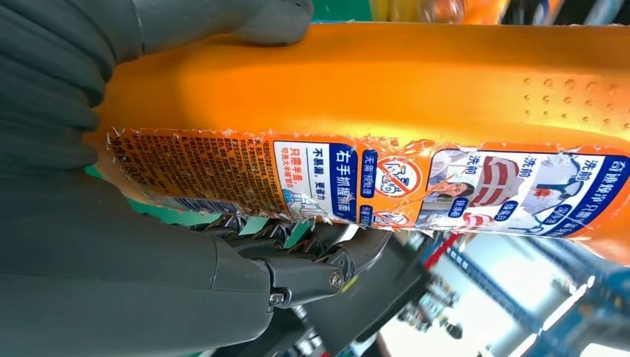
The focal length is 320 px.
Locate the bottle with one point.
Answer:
[387, 97]

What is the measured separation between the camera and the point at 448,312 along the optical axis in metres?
3.581

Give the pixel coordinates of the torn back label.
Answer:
(357,182)
